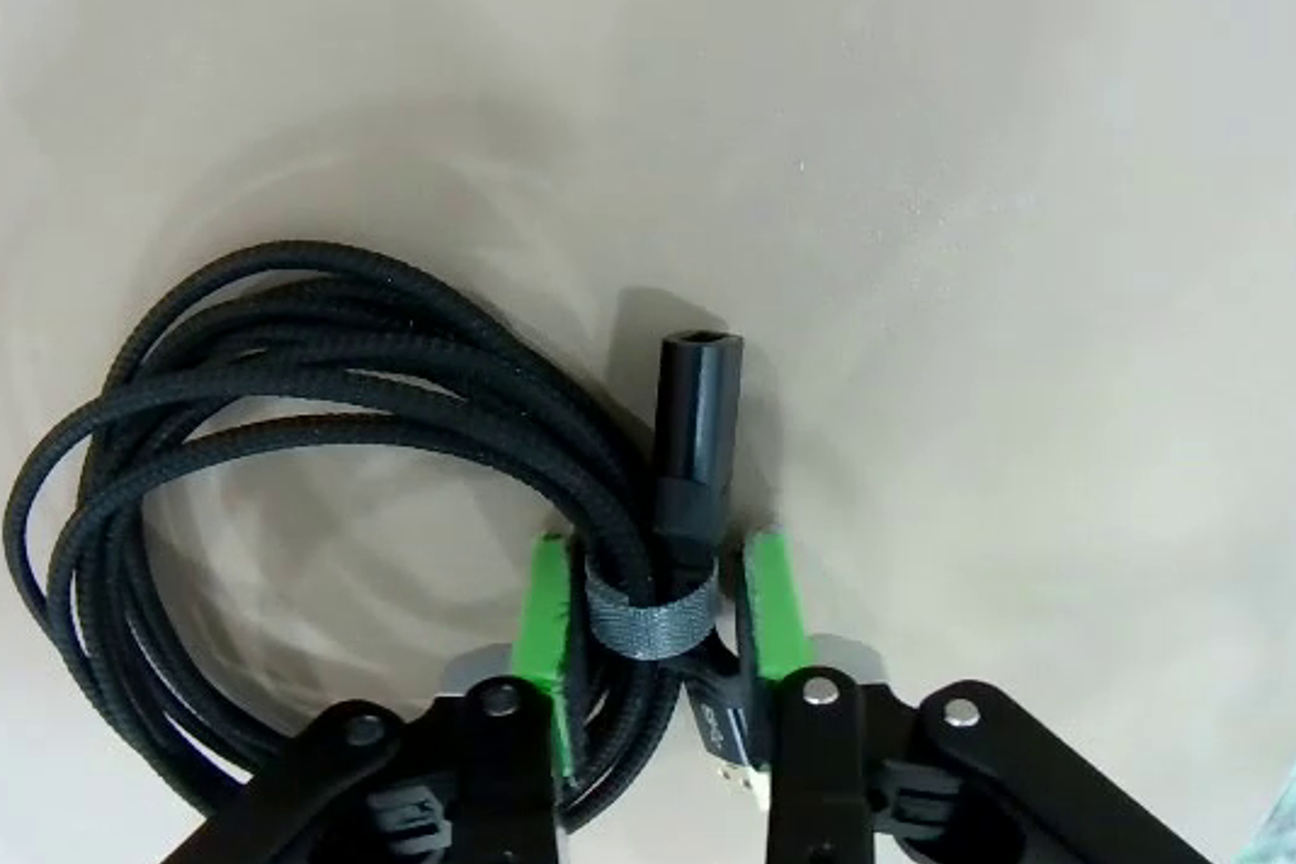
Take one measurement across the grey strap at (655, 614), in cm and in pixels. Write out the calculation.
True size ~ 2.1 cm
Edges: (591, 612), (715, 616)
Size in pixels = sqrt((715 - 591)**2 + (616 - 612)**2) = 124 px
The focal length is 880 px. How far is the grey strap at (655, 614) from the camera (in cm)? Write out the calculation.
Depth = focal length * true size / size in pixels = 880 * 2.1 / 124 = 14.9 cm
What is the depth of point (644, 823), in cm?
18.9
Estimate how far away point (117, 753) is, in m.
0.17
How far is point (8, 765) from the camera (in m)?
0.18
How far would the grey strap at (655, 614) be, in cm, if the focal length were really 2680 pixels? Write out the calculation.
Depth = focal length * true size / size in pixels = 2680 * 2.1 / 124 = 45.4 cm
